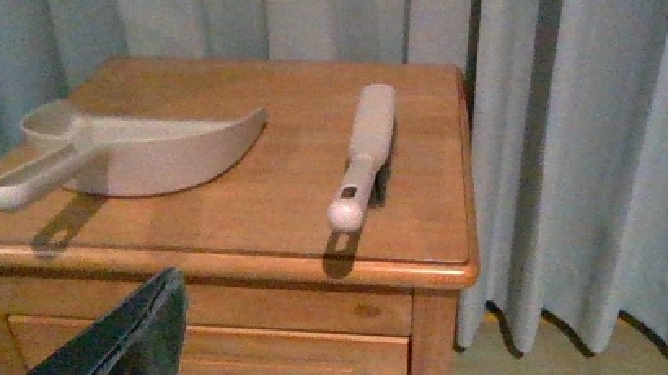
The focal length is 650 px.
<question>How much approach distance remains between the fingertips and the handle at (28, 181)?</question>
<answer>0.307 m.</answer>
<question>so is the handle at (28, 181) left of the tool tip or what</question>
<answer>Yes.</answer>
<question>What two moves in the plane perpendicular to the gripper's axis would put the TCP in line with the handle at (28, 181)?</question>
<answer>Left by 0.268 m, down by 0.181 m.</answer>
